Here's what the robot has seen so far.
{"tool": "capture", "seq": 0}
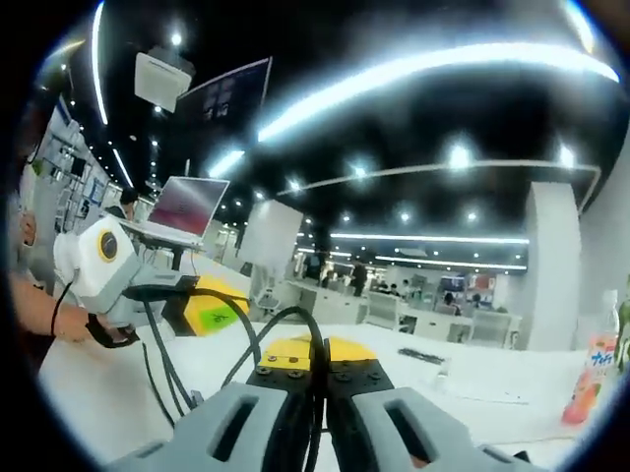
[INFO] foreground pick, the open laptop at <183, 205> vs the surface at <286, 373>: surface at <286, 373>
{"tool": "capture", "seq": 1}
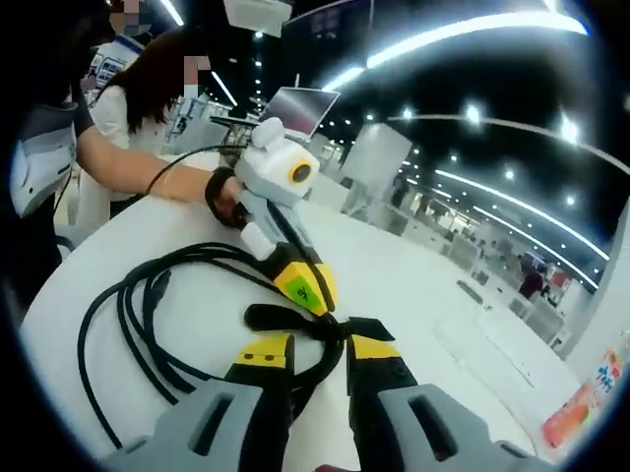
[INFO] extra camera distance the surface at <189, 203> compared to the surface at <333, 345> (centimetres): 12
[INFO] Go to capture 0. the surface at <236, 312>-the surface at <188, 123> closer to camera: surface at <236, 312>
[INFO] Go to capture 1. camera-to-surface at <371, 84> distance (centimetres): 303
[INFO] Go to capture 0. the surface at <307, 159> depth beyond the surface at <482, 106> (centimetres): 199
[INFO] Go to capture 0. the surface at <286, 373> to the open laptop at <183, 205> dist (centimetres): 77
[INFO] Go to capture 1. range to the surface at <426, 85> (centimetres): 232
